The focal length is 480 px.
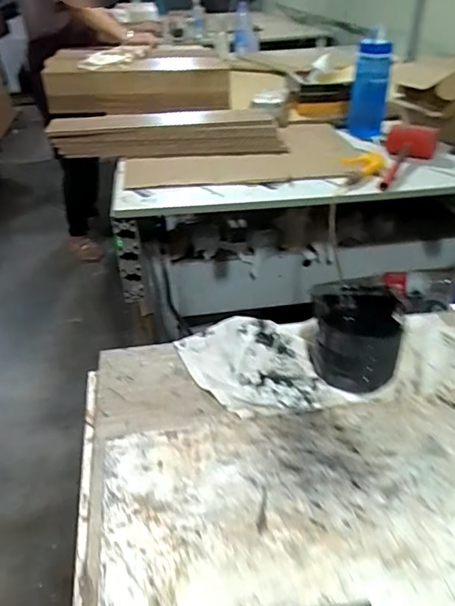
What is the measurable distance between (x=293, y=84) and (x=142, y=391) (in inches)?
50.98

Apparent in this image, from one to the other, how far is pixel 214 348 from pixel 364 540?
28.7 cm

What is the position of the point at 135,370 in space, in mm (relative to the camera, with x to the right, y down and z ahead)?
(-118, 87, 619)

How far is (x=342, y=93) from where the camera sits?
1535 mm

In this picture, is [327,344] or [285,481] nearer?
[285,481]

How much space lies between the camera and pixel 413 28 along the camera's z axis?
6.775 feet

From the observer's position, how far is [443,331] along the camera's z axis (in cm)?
66.6

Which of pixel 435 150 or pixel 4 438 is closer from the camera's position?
pixel 435 150

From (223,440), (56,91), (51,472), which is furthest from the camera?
(56,91)

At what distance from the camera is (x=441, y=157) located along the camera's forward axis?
4.154 feet

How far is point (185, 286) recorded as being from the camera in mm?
1610

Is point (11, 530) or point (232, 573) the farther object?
point (11, 530)

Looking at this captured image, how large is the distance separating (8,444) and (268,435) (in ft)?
4.73

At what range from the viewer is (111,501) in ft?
1.51

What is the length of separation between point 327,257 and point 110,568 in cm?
129.0

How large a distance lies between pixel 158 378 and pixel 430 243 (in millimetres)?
1266

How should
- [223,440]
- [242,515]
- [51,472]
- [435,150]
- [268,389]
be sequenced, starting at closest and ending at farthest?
1. [242,515]
2. [223,440]
3. [268,389]
4. [435,150]
5. [51,472]

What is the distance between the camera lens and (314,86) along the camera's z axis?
59.98 inches

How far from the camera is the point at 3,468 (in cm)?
160.8

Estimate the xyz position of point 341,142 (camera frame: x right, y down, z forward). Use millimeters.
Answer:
(358, -503, 1498)

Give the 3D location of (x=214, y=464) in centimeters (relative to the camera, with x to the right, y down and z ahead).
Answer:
(-1.3, 16.4, 49.3)

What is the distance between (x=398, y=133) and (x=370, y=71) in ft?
0.67

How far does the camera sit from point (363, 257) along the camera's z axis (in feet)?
5.31
